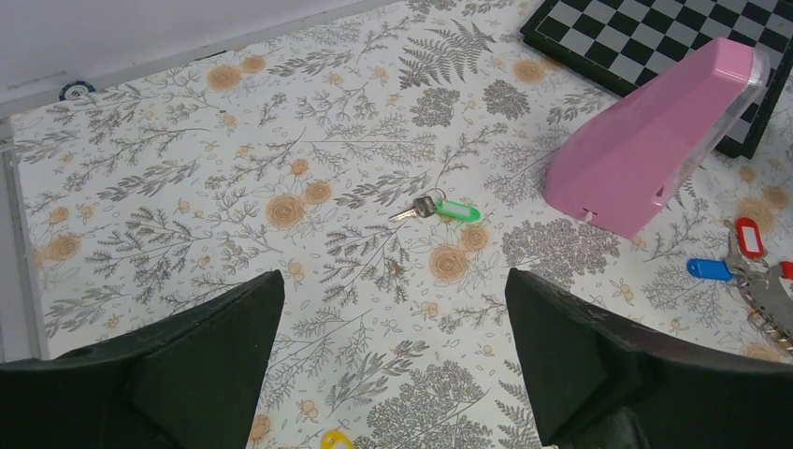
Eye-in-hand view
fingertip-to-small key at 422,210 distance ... 11.6 inches.
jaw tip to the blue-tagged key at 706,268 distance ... 17.2 inches.
